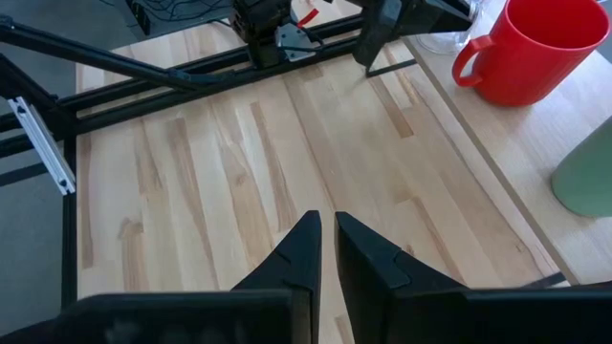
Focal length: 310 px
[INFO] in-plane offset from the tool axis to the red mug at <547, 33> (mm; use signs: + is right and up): 239, 77
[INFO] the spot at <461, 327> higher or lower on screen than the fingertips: lower
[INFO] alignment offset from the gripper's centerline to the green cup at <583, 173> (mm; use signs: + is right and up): 221, -35
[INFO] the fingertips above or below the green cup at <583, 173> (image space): below
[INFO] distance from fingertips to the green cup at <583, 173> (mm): 266
